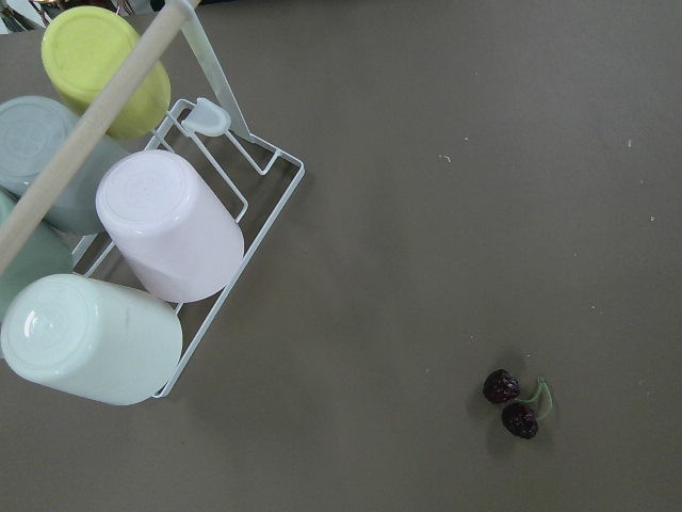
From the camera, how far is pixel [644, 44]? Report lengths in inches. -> 18.3 in.
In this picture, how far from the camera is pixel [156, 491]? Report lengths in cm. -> 38.2 cm.
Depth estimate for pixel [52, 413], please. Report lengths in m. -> 0.395 m.
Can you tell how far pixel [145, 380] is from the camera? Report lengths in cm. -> 29.7 cm.
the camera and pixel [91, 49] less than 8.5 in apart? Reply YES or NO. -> NO.
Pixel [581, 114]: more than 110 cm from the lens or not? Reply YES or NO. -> NO.
